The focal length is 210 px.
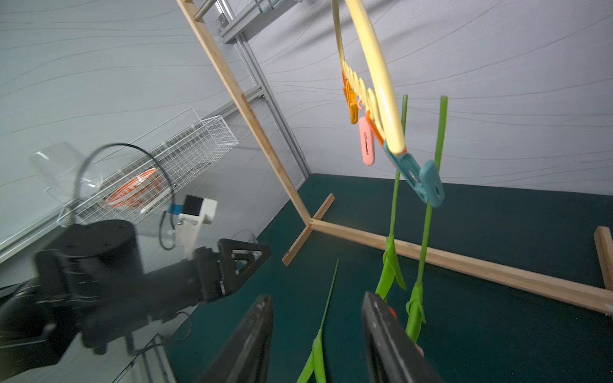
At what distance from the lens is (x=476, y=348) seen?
33.8 centimetres

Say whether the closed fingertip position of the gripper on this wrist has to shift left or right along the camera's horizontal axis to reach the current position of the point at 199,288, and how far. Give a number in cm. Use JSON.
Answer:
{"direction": "left", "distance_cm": 14.4}

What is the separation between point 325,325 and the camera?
18.03 inches

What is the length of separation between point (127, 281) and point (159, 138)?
20.23 inches

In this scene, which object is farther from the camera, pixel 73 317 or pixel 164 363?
pixel 164 363

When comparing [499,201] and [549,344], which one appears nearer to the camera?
[549,344]

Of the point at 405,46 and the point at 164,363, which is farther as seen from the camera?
the point at 164,363

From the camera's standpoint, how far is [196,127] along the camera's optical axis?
0.673 meters

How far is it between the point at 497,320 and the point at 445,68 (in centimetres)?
46.5

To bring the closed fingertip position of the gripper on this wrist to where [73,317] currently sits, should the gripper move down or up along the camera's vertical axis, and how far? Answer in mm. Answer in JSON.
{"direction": "down", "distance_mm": 70}

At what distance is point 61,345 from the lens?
0.689 feet

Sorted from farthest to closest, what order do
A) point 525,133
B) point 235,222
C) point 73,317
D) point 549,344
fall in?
1. point 235,222
2. point 525,133
3. point 549,344
4. point 73,317

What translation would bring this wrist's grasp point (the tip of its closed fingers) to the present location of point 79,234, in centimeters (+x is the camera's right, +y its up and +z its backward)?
(-24.0, 0.5, -12.4)

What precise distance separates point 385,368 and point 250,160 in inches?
31.26

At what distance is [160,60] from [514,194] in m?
0.984

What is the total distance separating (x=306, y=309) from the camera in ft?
1.648

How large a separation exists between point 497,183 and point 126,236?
73.7 centimetres

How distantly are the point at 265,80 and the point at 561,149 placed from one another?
82.5 centimetres

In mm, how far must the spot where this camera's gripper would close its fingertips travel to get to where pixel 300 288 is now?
498

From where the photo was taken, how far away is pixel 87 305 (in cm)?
21.6

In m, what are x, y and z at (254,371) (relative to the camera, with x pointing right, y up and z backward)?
(-0.020, -0.059, -0.073)

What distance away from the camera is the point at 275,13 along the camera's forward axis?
59.3 cm

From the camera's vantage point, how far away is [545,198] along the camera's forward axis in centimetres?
47.6

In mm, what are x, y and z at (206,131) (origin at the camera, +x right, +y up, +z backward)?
(-336, 162, -676)

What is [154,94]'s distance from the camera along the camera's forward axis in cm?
60.4

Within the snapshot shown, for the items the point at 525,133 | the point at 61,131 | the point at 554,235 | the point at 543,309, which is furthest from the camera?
the point at 61,131

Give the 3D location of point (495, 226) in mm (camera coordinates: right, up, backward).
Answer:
(402, -82, -475)
